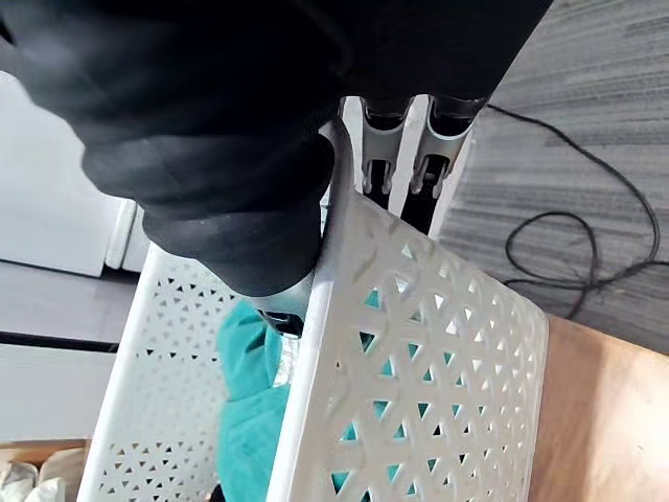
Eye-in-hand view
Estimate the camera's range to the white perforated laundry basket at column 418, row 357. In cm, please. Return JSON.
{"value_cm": 9.7}

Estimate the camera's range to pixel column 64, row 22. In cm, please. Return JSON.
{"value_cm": 3.5}

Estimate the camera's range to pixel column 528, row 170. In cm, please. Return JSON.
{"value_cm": 67.8}

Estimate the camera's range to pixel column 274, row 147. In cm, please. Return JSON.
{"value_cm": 5.6}

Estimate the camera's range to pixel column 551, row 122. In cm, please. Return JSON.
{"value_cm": 65.9}

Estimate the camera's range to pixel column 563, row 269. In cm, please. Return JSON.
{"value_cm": 60.0}

